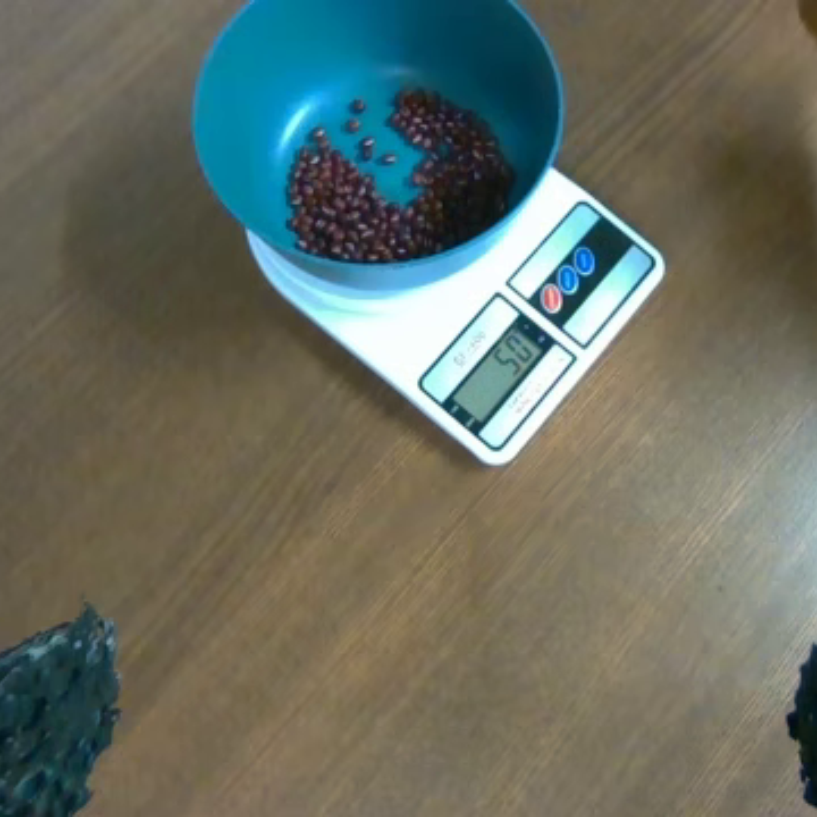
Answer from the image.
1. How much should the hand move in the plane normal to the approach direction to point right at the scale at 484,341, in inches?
0.3 inches to the right; 2.6 inches down
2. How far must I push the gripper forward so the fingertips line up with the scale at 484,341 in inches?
about 11.7 inches
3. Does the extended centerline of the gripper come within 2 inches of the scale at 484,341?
no
